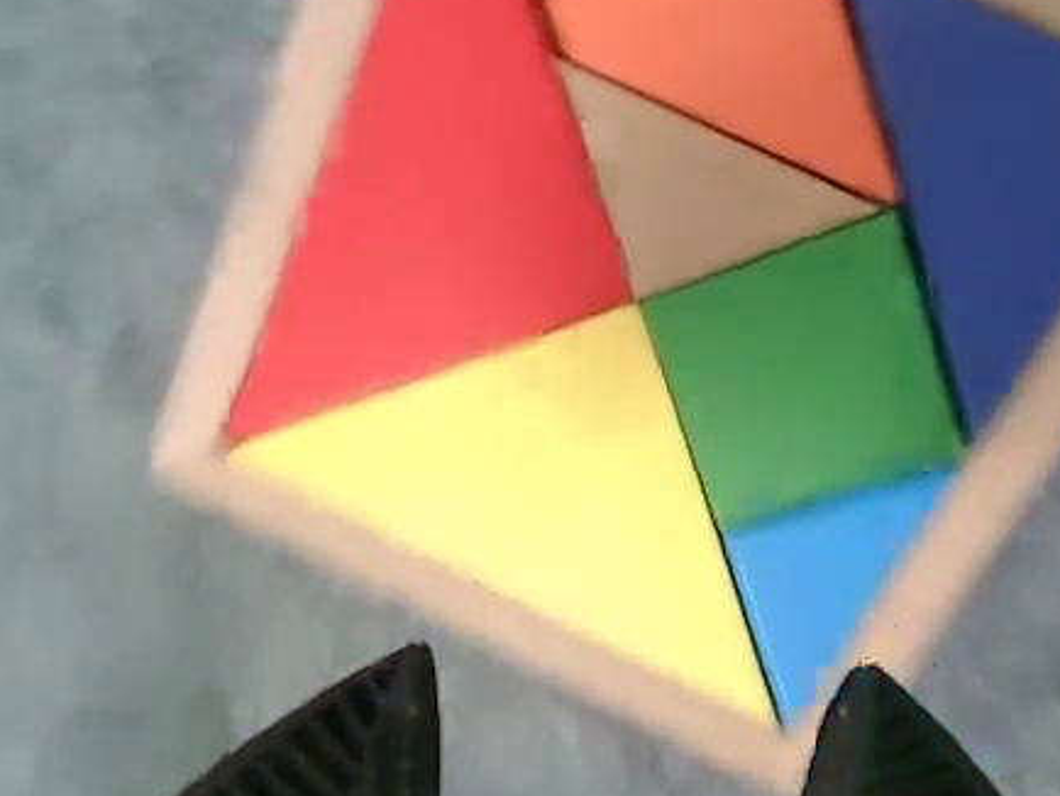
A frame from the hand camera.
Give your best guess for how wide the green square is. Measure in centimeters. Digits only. 3.9
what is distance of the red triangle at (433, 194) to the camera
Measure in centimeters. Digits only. 18.0
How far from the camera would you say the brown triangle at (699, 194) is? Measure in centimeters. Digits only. 16.8
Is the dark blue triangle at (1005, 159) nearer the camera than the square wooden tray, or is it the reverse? dark blue triangle
